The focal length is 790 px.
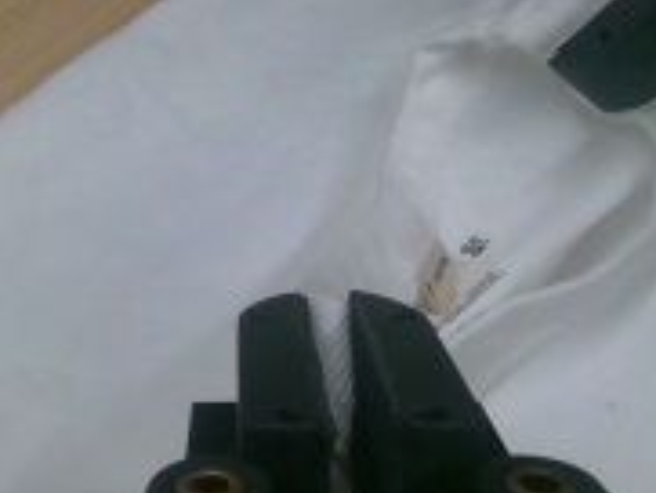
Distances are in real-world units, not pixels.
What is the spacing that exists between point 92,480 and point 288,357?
0.260 ft

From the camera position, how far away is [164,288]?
0.589 feet

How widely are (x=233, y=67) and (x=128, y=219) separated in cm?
6.0

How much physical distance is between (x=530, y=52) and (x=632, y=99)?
3.1 cm

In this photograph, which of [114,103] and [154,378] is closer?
[154,378]

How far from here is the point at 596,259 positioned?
0.179 m

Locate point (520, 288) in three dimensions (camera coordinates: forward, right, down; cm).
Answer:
(17.0, 4.0, 0.9)

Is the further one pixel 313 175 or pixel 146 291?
pixel 313 175

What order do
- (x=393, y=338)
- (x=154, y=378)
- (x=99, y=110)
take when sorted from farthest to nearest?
1. (x=99, y=110)
2. (x=154, y=378)
3. (x=393, y=338)

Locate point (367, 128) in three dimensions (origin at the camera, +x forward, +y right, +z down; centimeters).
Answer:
(21.3, 1.0, -3.1)

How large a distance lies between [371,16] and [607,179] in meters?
0.094

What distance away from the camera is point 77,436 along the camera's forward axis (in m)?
0.156

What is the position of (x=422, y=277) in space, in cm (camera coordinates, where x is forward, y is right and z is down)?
(17.1, 2.0, 0.7)

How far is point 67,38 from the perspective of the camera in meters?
0.234

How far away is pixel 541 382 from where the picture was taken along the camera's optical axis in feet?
0.555

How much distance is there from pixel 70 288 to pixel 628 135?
0.132 meters

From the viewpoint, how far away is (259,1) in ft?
0.804

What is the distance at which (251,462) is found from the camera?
77mm

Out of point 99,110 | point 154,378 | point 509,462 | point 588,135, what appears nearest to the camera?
point 509,462

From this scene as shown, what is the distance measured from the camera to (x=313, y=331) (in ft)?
0.359

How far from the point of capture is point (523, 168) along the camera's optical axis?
187 mm
